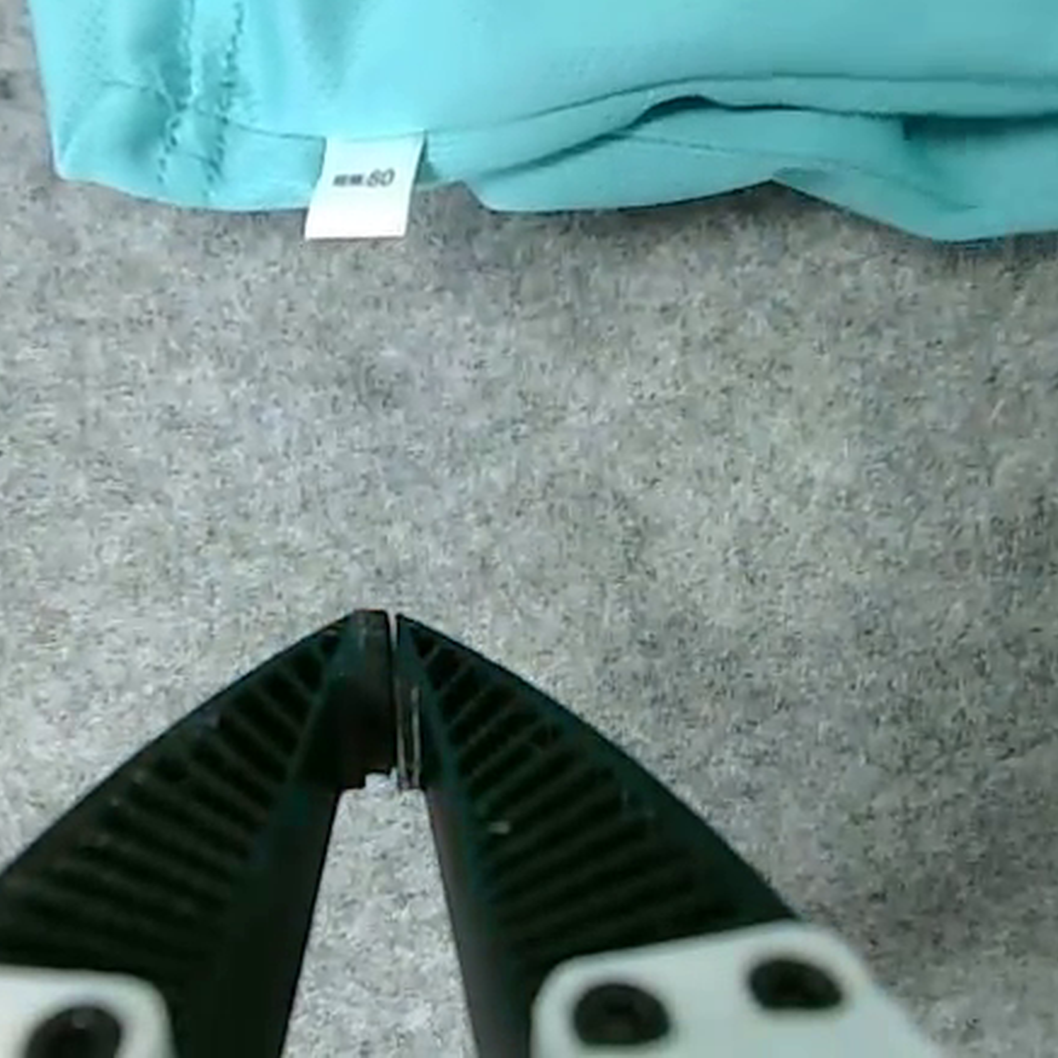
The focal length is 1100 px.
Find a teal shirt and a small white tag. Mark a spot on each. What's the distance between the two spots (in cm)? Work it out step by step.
Teal shirt: at (959, 66), depth ≈ 15.2 cm
Small white tag: at (361, 192), depth ≈ 15.2 cm
Difference in the image plane ≈ 8.4 cm
Depth difference = 15.2 - 15.2 = 0.0 cm
Total distance = sqrt(difference in the image plane^2 + depth difference^2) = sqrt(8.4^2 + 0.0^2) = 8.4 cm
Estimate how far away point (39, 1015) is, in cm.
7.2
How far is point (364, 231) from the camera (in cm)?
15.2
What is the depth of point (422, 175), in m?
0.15
